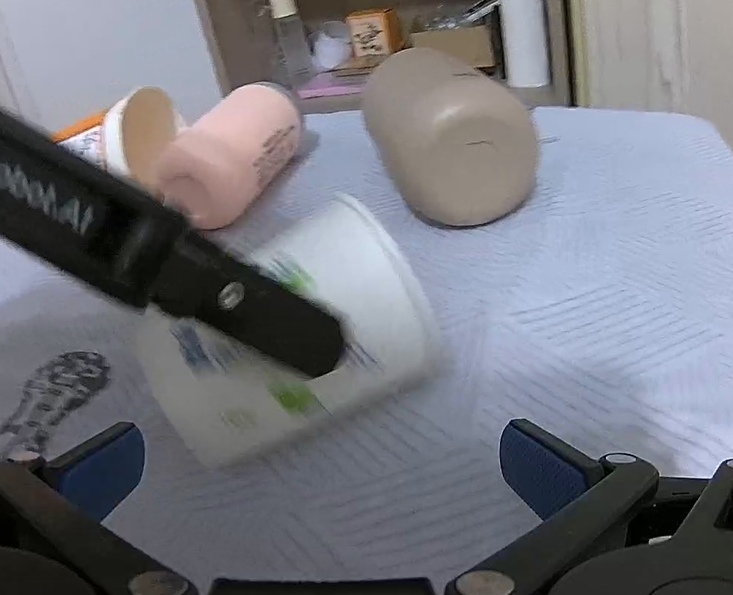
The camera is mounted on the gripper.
Point to a white leaf-print paper cup, then give the depth in centimetres.
x=378, y=308, 14.1 cm

Do you see a taupe cup anywhere? True or false?
true

Give the pixel coordinates of the cream-lined cup.
x=137, y=136

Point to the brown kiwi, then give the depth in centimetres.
I can't tell, because I don't see any brown kiwi.

the depth at the pink cup, in centimetres?
29.4 cm

